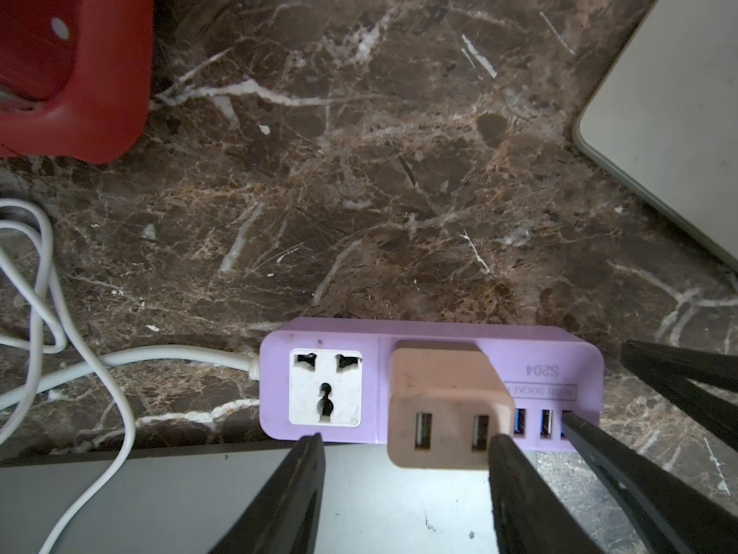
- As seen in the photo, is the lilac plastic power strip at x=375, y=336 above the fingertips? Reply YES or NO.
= YES
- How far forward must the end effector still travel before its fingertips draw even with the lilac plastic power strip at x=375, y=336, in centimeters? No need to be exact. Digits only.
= 5
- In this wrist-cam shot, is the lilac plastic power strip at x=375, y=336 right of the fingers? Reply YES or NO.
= NO
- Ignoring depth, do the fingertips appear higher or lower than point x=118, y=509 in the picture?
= higher
